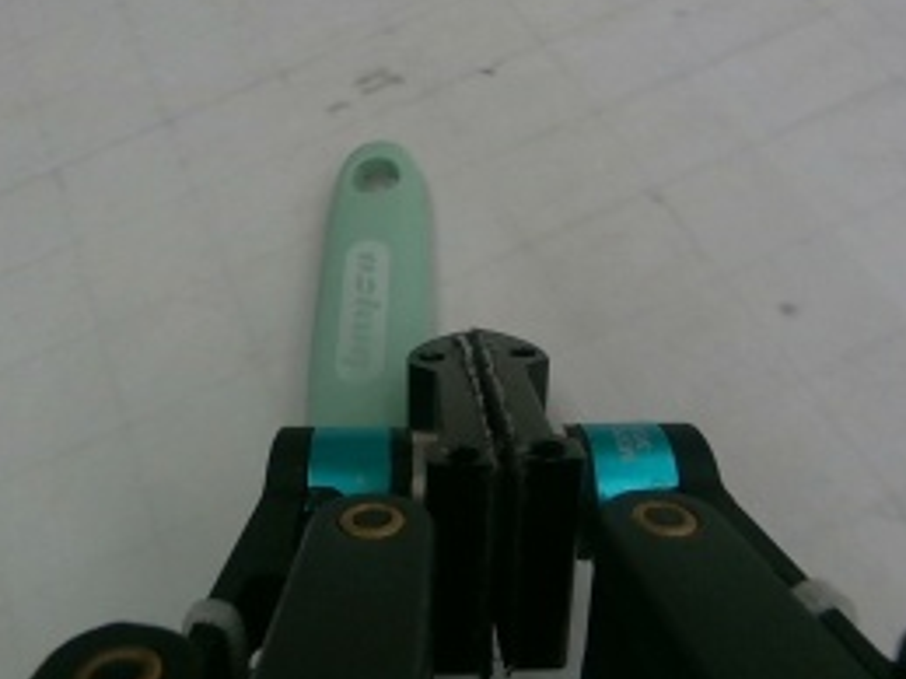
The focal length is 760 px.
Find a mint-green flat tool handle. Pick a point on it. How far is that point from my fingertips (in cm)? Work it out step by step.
Where the fingertips would meet: pixel (450, 414), depth ~ 11.2 cm
Mint-green flat tool handle: pixel (376, 292), depth ~ 11.3 cm
Ahead = object depth - fingertip depth = 11.3 - 11.2 = 0.1 cm
Right of the fingertips ~ -1.1 cm
Down from the fingertips ~ -1.8 cm
Straight-line distance = sqrt(ahead**2 + right**2 + down**2) = sqrt(0.1**2 + (-1.1)**2 + (-1.8)**2) = 2.1 cm
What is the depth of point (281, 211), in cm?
13.2
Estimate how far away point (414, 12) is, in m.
0.149
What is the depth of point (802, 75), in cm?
13.1
